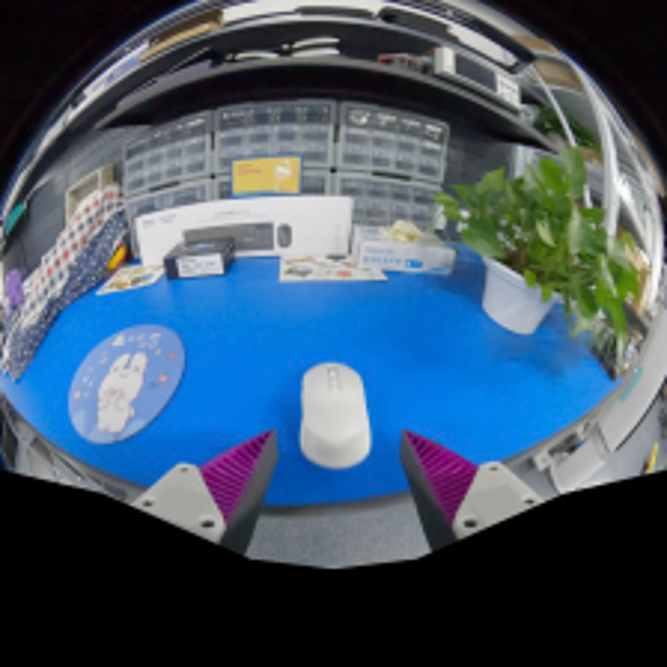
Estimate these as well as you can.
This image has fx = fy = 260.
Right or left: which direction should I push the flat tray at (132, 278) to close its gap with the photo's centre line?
right

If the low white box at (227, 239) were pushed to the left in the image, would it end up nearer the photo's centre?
no

